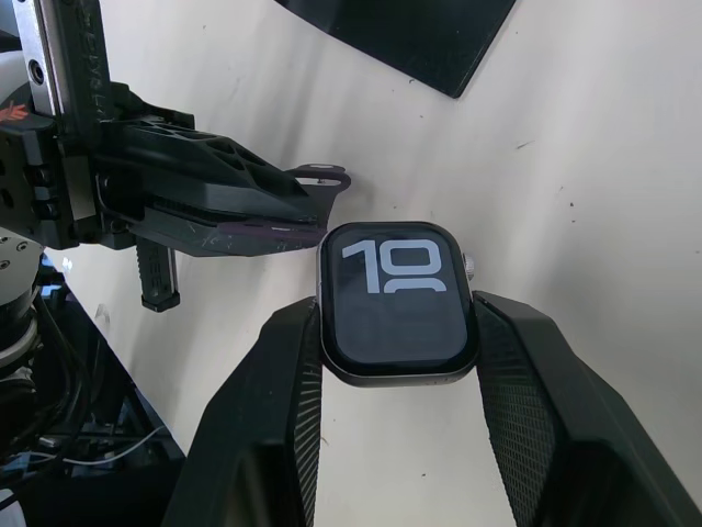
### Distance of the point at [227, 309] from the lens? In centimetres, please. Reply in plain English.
The camera sees the point at [227, 309] at a depth of 24 centimetres.

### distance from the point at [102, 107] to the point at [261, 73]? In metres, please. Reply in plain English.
Going straight from the point at [102, 107] to the point at [261, 73] covers 0.16 metres.

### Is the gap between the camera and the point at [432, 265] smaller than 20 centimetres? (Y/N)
Y.

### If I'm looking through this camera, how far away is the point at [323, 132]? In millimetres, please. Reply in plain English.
The z-distance from the camera to the point at [323, 132] is 205 millimetres.

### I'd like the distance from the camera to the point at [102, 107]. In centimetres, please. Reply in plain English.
The range from the camera to the point at [102, 107] is 11 centimetres.

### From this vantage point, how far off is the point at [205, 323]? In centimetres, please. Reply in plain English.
The estimated depth of the point at [205, 323] from the camera is 26 centimetres.

